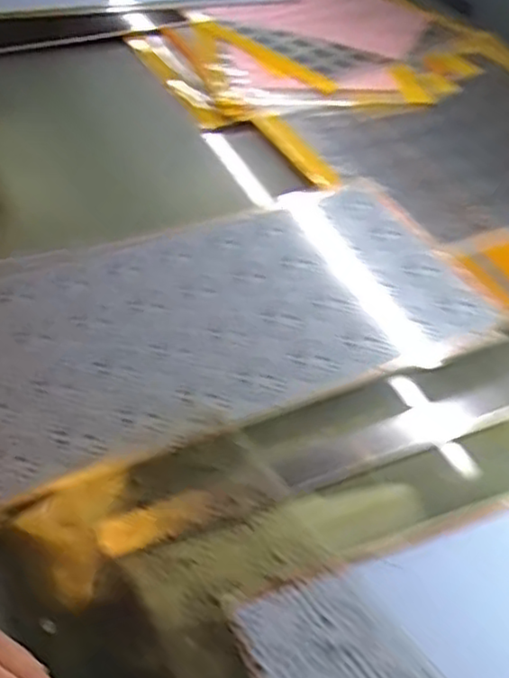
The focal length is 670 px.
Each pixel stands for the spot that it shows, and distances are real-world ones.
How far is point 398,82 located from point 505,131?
165mm

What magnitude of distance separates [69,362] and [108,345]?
37 millimetres

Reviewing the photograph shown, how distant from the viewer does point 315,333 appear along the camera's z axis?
2.001 feet

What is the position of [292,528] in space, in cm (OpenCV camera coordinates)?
(2.7, 13.5, 47.2)

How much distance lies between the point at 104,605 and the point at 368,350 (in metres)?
0.31

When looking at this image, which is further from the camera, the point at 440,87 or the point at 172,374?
the point at 440,87

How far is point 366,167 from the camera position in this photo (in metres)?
0.81

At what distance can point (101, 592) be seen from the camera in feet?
1.37

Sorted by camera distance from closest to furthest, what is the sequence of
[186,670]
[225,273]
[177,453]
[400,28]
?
[186,670], [177,453], [225,273], [400,28]

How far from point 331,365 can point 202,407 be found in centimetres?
12.0

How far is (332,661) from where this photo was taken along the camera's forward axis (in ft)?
1.34

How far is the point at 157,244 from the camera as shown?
0.68 m

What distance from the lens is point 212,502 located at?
47.7 cm

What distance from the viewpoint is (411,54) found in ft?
3.36

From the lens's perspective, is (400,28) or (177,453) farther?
(400,28)

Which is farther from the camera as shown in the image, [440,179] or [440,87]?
[440,87]

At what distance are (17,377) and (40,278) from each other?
0.390 ft

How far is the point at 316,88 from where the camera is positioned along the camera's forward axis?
0.92 metres

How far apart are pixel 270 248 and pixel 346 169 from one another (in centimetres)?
18.2

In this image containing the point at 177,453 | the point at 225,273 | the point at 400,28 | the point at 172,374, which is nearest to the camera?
the point at 177,453

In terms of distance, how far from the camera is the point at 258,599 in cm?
43.3

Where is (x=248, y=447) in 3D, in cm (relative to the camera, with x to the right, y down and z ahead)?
(-0.5, 8.4, 51.2)

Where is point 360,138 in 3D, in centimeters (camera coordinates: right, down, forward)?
(12.6, -24.0, 83.9)
